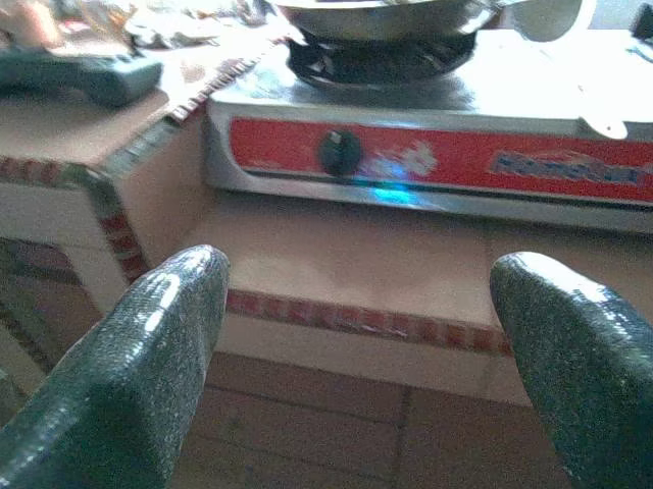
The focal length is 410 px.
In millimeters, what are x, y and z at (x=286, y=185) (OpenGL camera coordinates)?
(-35, 46, -373)

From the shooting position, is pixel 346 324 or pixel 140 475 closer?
pixel 140 475

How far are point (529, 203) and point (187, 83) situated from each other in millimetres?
338

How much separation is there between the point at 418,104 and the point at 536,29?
0.228 metres

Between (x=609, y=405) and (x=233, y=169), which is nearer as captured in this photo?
(x=609, y=405)

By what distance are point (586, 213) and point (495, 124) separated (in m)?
0.097

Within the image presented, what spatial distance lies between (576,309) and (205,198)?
1.232ft

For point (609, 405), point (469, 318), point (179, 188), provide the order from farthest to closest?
point (179, 188)
point (469, 318)
point (609, 405)

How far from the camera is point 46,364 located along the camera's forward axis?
0.575 m

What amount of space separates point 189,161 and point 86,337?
33.7 centimetres

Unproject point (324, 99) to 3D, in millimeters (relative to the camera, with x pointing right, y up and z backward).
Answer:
(0, 124, -369)

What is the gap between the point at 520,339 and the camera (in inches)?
3.45

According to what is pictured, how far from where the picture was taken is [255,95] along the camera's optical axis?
0.390 m

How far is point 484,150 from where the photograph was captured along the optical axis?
32.1 centimetres

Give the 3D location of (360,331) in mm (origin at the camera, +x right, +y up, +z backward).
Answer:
(26, -68, -292)

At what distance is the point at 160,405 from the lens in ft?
0.208

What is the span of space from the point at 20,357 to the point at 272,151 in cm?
48.7

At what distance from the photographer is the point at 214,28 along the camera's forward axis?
58.5cm

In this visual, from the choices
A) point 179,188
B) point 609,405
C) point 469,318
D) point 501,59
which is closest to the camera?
point 609,405

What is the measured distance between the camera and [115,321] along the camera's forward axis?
0.063 metres

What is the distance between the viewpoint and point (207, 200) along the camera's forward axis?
1.337ft

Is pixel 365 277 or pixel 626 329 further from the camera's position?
pixel 365 277

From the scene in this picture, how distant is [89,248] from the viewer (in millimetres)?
314
